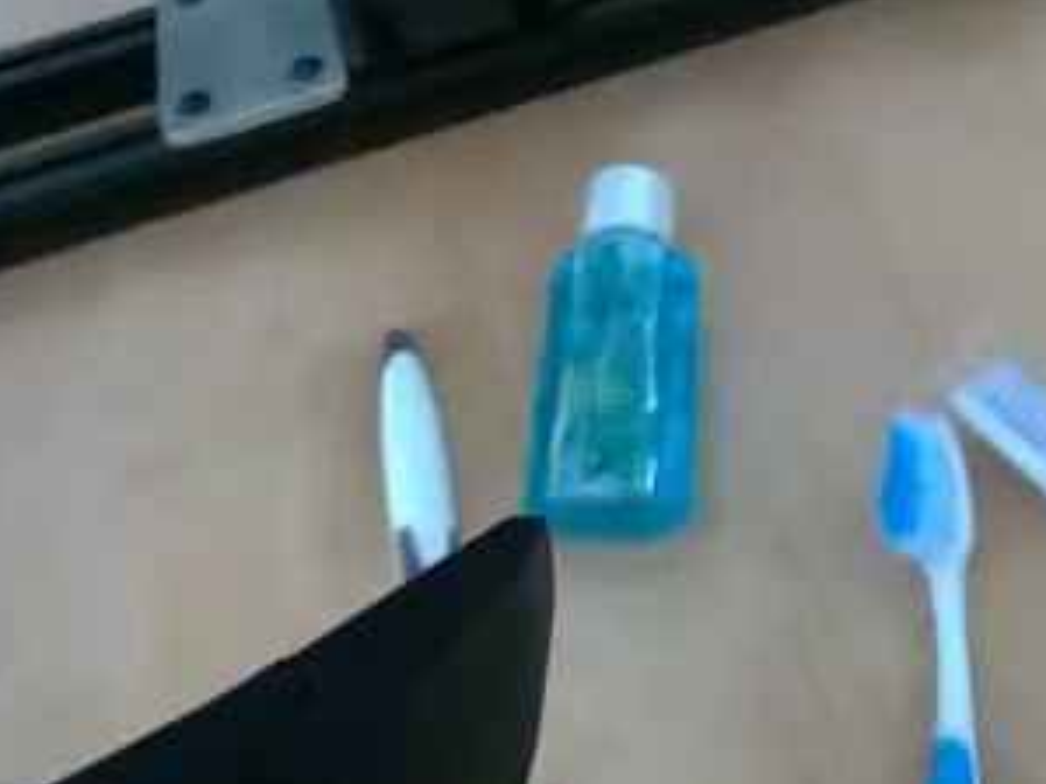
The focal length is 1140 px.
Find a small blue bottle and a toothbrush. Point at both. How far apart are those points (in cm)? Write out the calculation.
Small blue bottle: pixel (620, 362), depth ≈ 23.7 cm
Toothbrush: pixel (921, 481), depth ≈ 21.7 cm
Difference across the image ≈ 6.3 cm
Depth difference = 23.7 - 21.7 = 2.0 cm
Distance = sqrt(difference across the image^2 + depth difference^2) = sqrt(6.3^2 + 2.0^2) = 6.6 cm
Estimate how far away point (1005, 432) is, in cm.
22.8
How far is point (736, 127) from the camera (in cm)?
30.6
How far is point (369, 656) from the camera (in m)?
0.075
